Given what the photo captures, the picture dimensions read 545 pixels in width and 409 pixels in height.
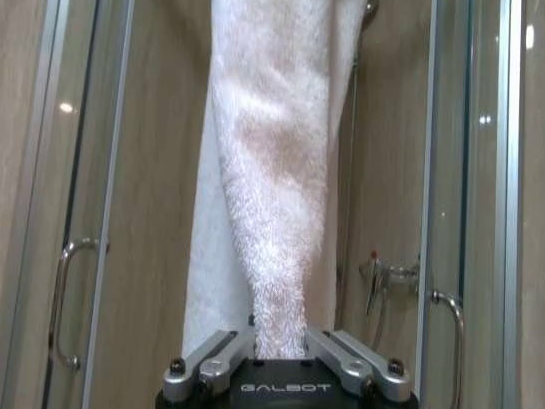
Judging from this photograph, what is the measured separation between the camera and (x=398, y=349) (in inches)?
32.76

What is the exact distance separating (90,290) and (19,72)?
48.4 cm

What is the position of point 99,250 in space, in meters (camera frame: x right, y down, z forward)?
(-0.230, 0.046, 0.417)

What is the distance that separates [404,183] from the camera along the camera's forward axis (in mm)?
890

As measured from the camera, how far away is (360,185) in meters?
1.01

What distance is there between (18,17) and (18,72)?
3.42 inches

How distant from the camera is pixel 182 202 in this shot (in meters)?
0.99

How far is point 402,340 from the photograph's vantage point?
2.742 feet

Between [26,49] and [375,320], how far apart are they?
38.03 inches

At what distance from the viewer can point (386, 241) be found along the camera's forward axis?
0.92 meters

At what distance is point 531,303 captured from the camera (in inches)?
23.56

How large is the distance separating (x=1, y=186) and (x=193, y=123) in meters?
0.52

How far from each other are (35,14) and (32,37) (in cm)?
3.7

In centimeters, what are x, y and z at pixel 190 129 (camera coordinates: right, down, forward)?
(-25.8, -17.6, 100.8)

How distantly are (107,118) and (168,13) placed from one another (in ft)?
1.92

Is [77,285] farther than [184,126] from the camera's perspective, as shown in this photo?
No

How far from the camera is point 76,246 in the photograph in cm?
41.1

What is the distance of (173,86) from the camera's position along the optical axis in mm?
926

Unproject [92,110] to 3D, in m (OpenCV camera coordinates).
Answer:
(-0.237, -0.093, 0.416)
